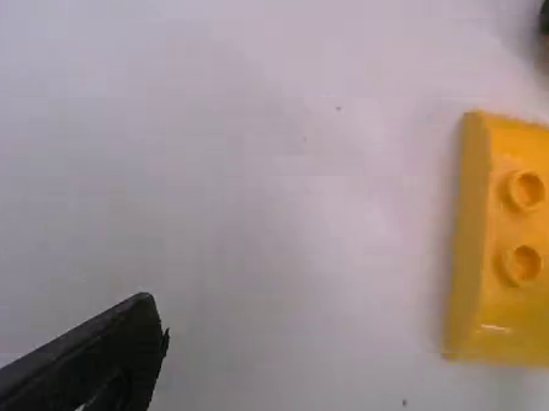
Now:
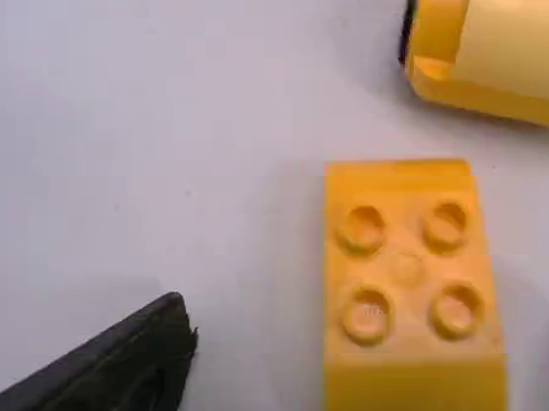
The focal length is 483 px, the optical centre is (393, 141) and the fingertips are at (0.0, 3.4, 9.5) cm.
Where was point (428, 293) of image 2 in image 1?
out of view
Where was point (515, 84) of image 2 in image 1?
out of view
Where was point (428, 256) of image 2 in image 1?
out of view
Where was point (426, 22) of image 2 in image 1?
out of view
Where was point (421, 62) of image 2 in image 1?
out of view
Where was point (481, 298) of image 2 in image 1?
out of view
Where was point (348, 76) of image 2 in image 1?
[488, 19]
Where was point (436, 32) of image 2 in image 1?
out of view
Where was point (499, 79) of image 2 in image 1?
out of view
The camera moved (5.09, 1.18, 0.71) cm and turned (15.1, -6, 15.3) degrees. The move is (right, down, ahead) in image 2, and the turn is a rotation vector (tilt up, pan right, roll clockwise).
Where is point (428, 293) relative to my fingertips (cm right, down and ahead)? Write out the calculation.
Same point in image 1: out of view, so can't triangulate
Depth by eye ~ 8.6 cm
Right of the camera = (x - centre x) * depth / focal length = (428 - 393) * 8.6 / 483 = 0.6 cm
Down from the camera = (y - centre y) * depth / focal length = (293 - 141) * 8.6 / 483 = 2.7 cm
From the fingertips = (right, down, depth) - fingertips = (0.6, 2.7, 8.6) - (0.0, 3.4, 9.5) = (0.6, -0.7, -0.9) cm
Is that point where the fingertips would close? maybe
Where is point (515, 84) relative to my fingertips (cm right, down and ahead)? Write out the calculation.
Same point in image 1: out of view, so can't triangulate
Depth by eye ~ 11.2 cm
Right of the camera = (x - centre x) * depth / focal length = (515 - 393) * 11.2 / 483 = 2.8 cm
Down from the camera = (y - centre y) * depth / focal length = (84 - 141) * 11.2 / 483 = -1.3 cm
From the fingertips = (right, down, depth) - fingertips = (2.8, -1.3, 11.2) - (0.0, 3.4, 9.5) = (2.8, -4.7, 1.7) cm
Is that point where the fingertips would close? no
